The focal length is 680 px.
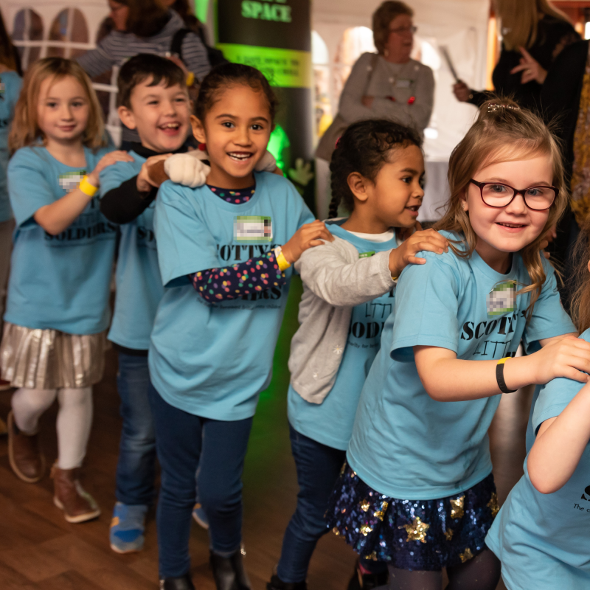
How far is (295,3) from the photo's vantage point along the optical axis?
5.82 metres

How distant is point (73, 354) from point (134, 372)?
0.28m

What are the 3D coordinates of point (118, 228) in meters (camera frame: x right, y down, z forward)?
(-0.58, -0.22, 2.23)

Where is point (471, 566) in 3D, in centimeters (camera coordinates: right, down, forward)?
(35, 54, 136)

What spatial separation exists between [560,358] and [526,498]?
0.27 m

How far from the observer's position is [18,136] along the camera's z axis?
218 centimetres

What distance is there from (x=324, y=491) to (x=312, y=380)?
0.91 feet

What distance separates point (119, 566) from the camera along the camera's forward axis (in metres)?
1.94

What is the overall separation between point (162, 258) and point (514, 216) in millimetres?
812

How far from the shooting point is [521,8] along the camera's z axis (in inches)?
114

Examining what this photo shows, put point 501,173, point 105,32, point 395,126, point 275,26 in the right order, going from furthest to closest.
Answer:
point 275,26
point 105,32
point 395,126
point 501,173

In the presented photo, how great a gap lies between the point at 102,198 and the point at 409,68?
221 centimetres

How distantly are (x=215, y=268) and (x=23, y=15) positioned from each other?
13.7 ft

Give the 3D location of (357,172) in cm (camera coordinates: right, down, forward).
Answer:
(15, -29, 161)

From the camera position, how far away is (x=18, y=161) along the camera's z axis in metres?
2.09

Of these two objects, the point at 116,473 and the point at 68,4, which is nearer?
the point at 116,473

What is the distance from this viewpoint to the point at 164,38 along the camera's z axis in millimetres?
3066

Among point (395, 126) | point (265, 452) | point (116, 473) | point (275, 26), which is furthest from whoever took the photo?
point (275, 26)

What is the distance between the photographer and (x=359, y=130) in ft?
5.38

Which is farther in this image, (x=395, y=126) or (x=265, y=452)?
(x=265, y=452)

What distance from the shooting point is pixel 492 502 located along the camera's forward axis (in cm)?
139

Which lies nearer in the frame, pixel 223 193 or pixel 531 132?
pixel 531 132

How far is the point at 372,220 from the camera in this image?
62.9 inches
